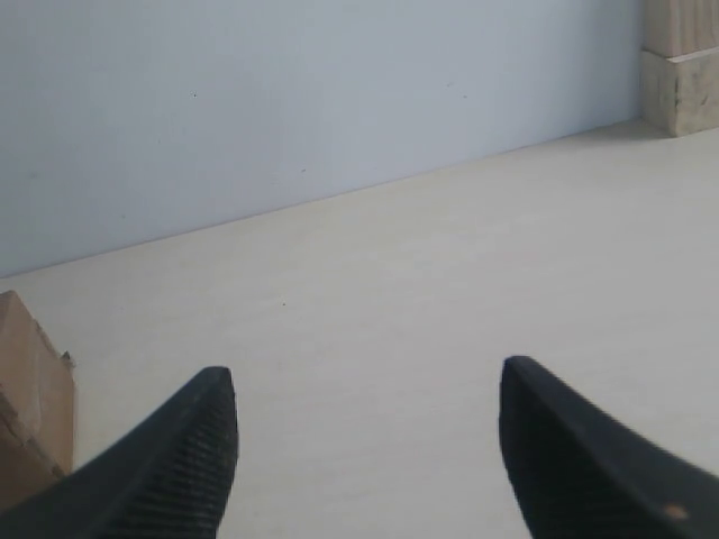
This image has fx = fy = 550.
Q: From the camera's point of view, is pixel (35, 366) more than 53 centimetres away?
A: Nope
Q: Of the two, pixel (674, 96) and pixel (262, 354), which is closest to the camera?
A: Pixel (262, 354)
Q: What is the depth value of pixel (72, 193)?
A: 67.1 centimetres
